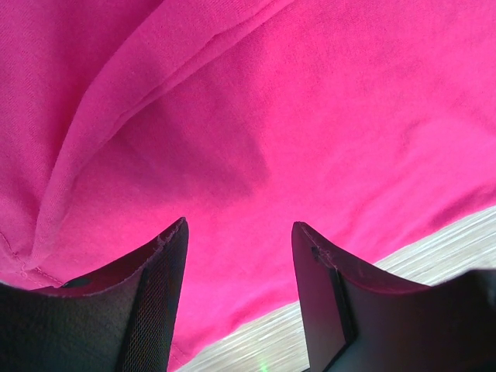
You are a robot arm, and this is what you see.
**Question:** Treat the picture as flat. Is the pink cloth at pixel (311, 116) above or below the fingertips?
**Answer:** Above

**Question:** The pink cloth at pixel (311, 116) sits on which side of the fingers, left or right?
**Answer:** Right

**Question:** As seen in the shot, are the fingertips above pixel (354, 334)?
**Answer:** Yes

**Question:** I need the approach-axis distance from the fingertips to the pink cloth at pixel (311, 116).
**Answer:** Approximately 4.3 cm

